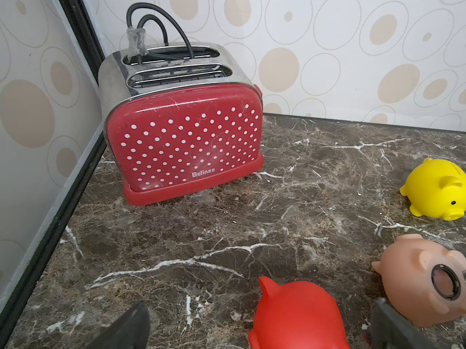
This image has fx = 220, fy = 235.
Query: For this image, determine the depth of the peach-pink plastic piggy bank at column 420, row 269. [metres]
Result: Roughly 0.305 metres from the viewpoint.
Query: need width of the red polka-dot toaster at column 183, row 107
[metres]
Result: I'd estimate 0.234 metres.
Query: Not the pixel distance, the real one: how far is the peach-pink plastic piggy bank at column 420, row 269 from the red polka-dot toaster at column 183, row 107 in metres?
Result: Roughly 0.388 metres.
Query: Camera distance of the yellow plastic piggy bank at column 440, row 190 in metres?
Result: It's 0.420 metres away.
